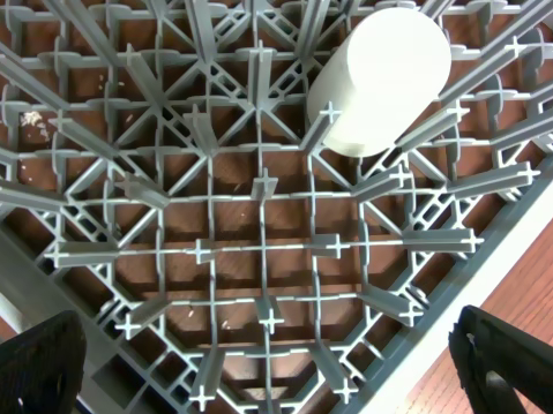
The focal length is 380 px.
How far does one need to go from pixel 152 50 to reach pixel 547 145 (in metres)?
0.317

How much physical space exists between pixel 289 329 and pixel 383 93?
184 mm

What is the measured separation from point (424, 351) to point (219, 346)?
0.481 ft

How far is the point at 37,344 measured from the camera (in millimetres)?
75

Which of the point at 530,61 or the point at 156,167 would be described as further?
the point at 530,61

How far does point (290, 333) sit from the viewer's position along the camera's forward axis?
289 mm

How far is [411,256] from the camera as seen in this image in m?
0.289

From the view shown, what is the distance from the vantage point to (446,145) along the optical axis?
297 millimetres

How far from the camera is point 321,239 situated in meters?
0.229

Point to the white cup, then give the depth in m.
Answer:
(381,80), 0.197 m

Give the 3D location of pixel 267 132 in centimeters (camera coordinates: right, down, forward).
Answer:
(-0.7, -5.8, 29.2)

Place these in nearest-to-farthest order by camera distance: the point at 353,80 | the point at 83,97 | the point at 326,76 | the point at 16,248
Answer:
the point at 353,80 → the point at 326,76 → the point at 16,248 → the point at 83,97

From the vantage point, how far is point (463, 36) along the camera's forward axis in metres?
0.316

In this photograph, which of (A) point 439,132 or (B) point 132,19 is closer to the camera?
(A) point 439,132

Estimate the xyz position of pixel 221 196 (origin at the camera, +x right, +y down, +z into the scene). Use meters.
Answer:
(-0.041, -0.008, 0.273)

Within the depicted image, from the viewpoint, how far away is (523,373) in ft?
0.238

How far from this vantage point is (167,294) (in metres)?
0.281

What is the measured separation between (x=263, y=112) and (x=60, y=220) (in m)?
0.170
